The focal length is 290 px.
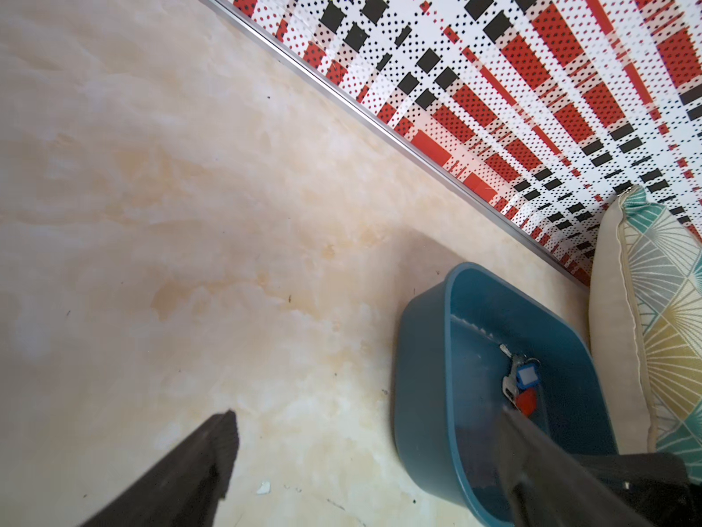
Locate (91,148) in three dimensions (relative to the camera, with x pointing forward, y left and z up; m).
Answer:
(0.176, 0.148, 0.062)

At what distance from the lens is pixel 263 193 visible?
0.755 feet

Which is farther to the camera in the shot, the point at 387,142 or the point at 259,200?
the point at 387,142

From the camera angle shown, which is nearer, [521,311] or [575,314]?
[521,311]

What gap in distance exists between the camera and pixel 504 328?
320 mm

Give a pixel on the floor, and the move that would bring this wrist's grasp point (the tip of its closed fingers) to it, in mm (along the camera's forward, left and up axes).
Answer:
(166, 228), offset (88, 115, 70)

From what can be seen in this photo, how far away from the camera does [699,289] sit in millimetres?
371

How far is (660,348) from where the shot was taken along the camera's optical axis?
1.141ft

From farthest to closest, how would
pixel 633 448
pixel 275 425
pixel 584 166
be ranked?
pixel 584 166 → pixel 633 448 → pixel 275 425

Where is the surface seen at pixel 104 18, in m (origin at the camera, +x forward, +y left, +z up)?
(0.206, 0.167, 0.156)

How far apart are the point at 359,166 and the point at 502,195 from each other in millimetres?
312

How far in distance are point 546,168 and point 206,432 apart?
1.726 feet

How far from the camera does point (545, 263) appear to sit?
19.77 inches

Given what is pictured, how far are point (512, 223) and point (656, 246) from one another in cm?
19.7

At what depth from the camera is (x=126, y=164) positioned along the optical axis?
183 mm

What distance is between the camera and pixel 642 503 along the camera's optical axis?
7.65 inches

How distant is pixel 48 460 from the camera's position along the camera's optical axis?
128mm

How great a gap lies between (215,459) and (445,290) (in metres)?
0.167
